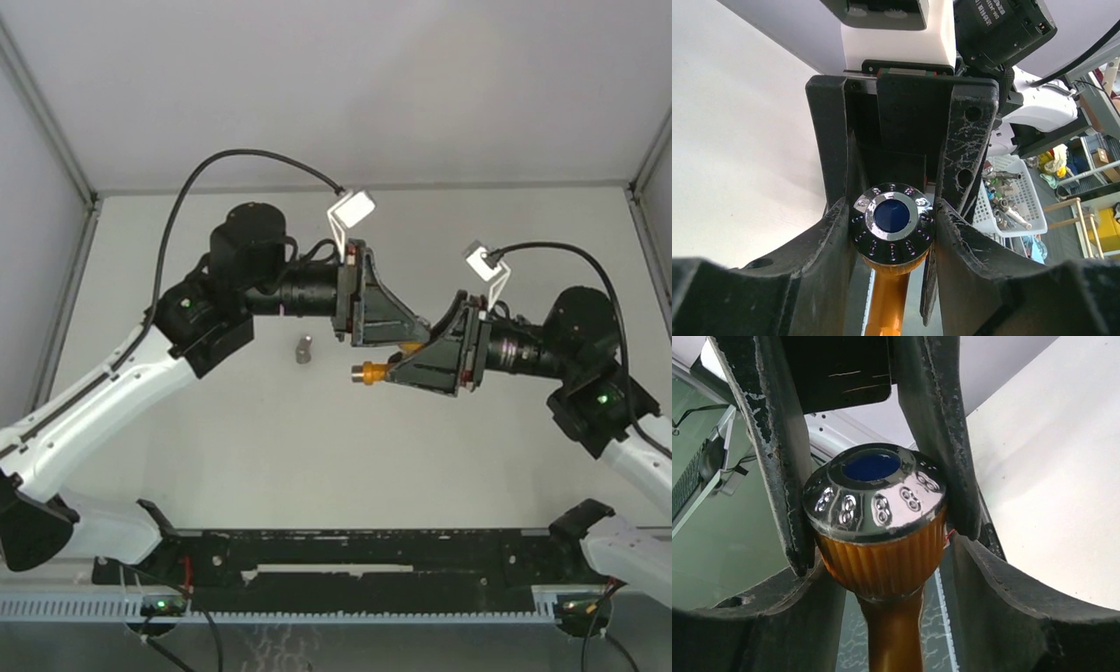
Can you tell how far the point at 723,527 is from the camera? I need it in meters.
1.464 m
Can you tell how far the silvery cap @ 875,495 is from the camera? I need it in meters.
0.083 m
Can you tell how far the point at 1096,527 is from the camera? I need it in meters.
0.425 m
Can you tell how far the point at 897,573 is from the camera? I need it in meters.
0.088 m
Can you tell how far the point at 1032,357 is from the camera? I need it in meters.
0.739 m
